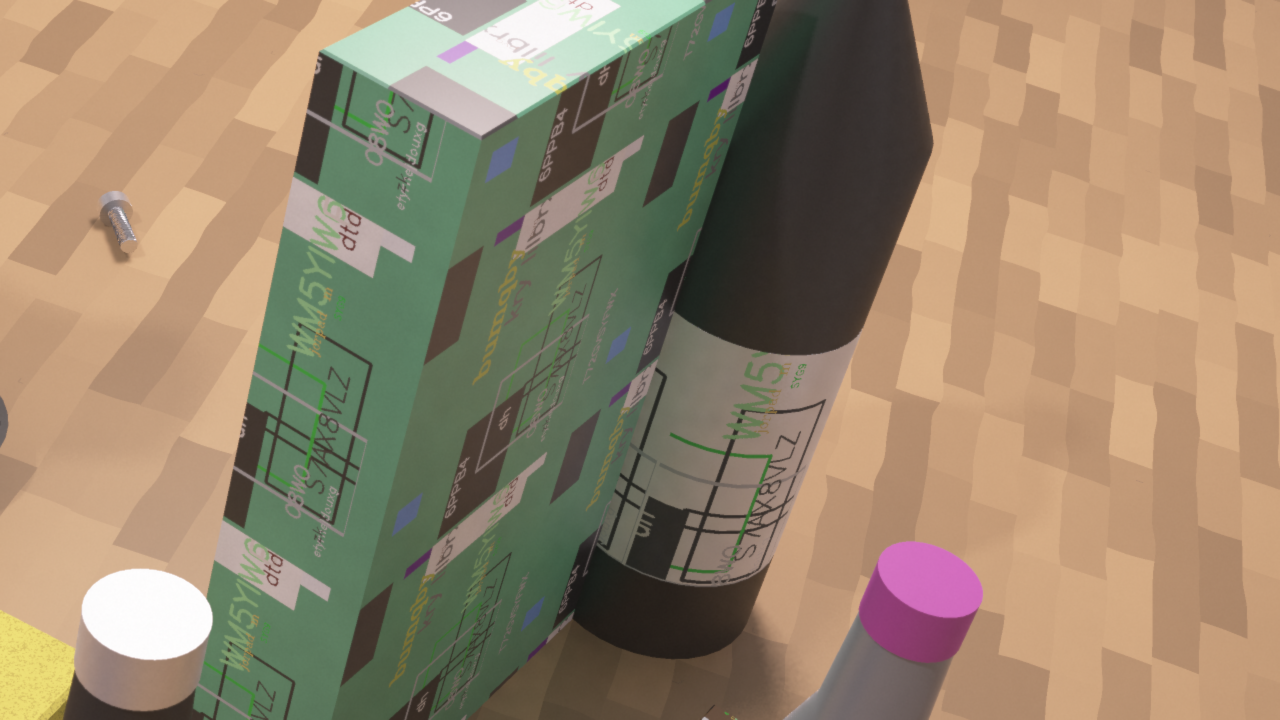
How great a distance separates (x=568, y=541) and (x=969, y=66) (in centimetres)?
65.2

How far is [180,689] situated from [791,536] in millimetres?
495

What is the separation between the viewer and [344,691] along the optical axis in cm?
72.8

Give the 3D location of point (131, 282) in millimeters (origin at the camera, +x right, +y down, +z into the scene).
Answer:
(-226, -34, 1026)

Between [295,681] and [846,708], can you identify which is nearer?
[846,708]

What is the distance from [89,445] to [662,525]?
239mm

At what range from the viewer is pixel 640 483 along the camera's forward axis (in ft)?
2.876

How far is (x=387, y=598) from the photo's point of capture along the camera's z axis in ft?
2.361

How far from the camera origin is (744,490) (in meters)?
0.872

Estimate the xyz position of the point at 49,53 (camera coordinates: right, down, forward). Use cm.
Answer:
(-29.7, -15.4, 116.0)

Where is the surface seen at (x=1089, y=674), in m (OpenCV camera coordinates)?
(0.191, 0.134, 0.982)

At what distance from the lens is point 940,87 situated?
138.9 centimetres

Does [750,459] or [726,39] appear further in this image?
[750,459]

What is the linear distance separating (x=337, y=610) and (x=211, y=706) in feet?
0.256

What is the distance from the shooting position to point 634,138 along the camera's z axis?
0.708 m

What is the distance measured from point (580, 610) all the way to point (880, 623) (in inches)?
12.25

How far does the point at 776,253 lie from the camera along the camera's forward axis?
80.7cm

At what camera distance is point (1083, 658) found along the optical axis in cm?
99.0

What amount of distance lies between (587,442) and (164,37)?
0.484m

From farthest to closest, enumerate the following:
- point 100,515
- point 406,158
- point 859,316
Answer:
point 100,515, point 859,316, point 406,158

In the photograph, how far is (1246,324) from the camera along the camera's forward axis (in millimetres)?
1256

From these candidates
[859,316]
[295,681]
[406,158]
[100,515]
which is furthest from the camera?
[100,515]
